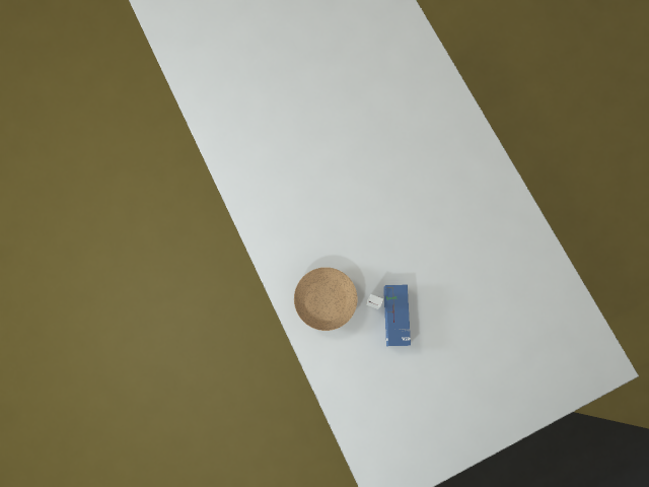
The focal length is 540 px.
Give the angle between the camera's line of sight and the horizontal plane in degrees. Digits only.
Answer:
78
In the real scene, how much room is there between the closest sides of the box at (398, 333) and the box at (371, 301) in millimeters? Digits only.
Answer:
8
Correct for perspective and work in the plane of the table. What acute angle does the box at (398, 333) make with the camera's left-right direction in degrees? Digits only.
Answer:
89
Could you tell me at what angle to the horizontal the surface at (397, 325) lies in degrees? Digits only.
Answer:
0
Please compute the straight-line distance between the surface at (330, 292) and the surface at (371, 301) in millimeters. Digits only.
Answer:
103
